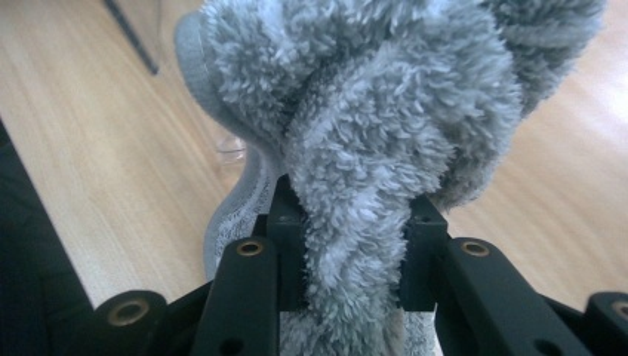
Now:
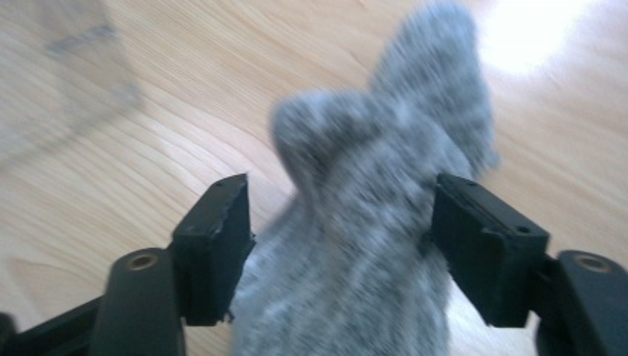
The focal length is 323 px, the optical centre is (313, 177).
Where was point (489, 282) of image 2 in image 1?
on the gripper
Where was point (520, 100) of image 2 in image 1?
out of view
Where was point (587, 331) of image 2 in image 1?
on the gripper
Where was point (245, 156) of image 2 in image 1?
[565, 230]
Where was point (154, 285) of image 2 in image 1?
on the gripper
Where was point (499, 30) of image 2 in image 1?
out of view
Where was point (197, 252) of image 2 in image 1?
on the gripper
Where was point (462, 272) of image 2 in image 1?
on the gripper
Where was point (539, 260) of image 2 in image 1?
on the gripper
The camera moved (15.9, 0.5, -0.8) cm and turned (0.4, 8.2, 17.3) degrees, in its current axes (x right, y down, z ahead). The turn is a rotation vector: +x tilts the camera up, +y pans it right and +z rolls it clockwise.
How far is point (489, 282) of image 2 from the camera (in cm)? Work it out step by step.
Match in image 1: it moves with the camera, so can't triangulate
Depth by eye ≈ 7.1 cm
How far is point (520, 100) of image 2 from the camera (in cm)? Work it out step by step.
Match in image 1: out of view, so can't triangulate
Depth by eye ≈ 22.4 cm
